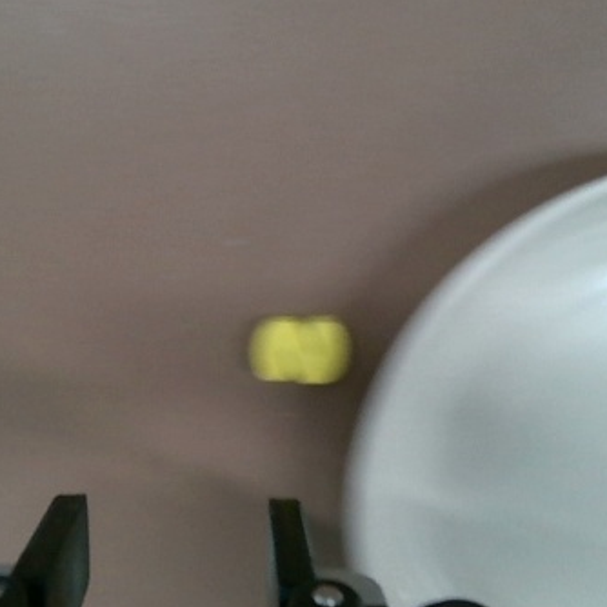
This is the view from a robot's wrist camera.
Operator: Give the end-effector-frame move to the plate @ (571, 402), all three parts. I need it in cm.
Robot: right by 12 / up by 2 / forward by 5
